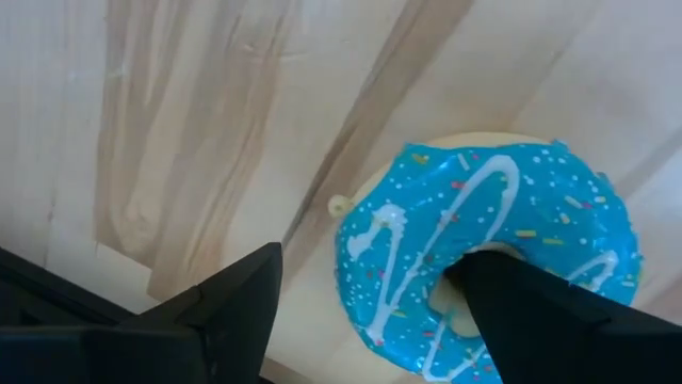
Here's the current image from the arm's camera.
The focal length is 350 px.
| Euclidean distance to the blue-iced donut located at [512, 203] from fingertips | 4.5 centimetres |
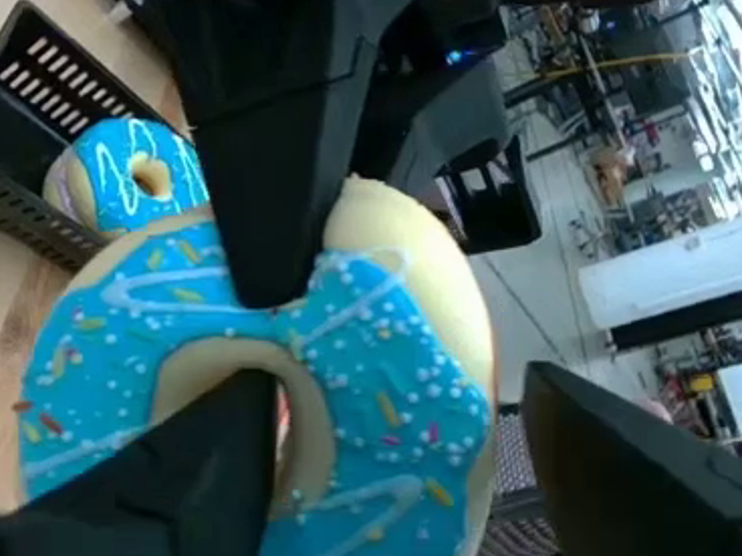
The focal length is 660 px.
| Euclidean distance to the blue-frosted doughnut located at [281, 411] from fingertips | 2.1 centimetres |
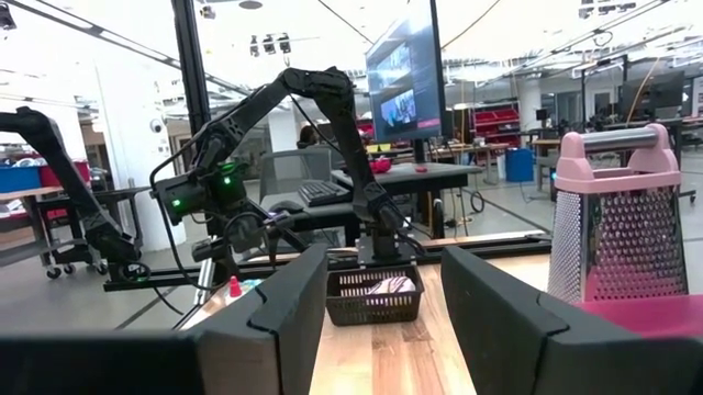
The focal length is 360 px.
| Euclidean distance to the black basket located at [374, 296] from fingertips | 43.3 centimetres |
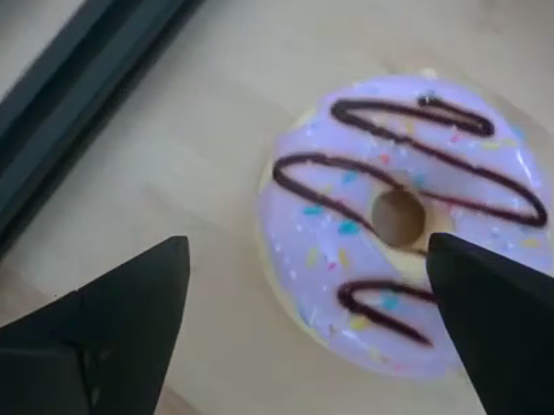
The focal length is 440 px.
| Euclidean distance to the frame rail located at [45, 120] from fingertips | 8.3 centimetres |
